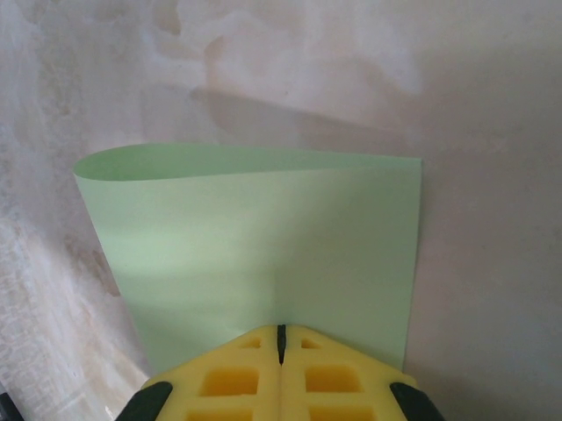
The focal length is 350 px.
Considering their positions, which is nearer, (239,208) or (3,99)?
(239,208)

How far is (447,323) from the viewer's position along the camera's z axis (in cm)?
6.6

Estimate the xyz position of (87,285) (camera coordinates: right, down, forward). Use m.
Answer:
(-0.103, 0.038, 0.182)

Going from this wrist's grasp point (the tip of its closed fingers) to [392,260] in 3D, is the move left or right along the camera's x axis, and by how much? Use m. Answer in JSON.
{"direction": "right", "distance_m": 0.022}

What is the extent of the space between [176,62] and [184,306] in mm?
75

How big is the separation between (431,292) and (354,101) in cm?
4.1

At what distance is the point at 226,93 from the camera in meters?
0.09

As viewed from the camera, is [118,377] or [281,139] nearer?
[281,139]

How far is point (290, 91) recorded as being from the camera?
7.8cm

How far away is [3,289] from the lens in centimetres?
32.2

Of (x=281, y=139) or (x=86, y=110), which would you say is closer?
(x=281, y=139)

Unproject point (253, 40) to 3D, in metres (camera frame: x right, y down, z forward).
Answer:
(-0.007, -0.041, 0.081)

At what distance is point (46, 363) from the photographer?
27.7 centimetres

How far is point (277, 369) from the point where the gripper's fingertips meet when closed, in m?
0.03

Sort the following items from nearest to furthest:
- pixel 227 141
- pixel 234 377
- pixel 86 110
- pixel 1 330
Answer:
pixel 234 377
pixel 227 141
pixel 86 110
pixel 1 330

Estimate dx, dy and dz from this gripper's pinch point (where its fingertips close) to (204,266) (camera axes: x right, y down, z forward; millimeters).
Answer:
(-23, -20, 6)

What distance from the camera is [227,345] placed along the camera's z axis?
0.08 meters

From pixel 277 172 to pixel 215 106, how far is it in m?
0.03

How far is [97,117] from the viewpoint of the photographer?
136 millimetres

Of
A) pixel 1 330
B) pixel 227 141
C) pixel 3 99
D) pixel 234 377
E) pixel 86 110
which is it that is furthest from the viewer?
pixel 1 330

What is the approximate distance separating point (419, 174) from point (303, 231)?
0.091 feet

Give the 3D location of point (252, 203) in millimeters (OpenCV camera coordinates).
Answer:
(-7, -3, 83)

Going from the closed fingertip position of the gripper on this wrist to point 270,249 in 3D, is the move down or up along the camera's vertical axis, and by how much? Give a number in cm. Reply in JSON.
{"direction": "up", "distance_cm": 2.7}

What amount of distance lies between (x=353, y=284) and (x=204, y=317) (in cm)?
5.4

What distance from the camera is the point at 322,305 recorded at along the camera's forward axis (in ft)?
0.27

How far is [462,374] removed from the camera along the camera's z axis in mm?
66

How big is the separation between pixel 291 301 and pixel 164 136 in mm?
66
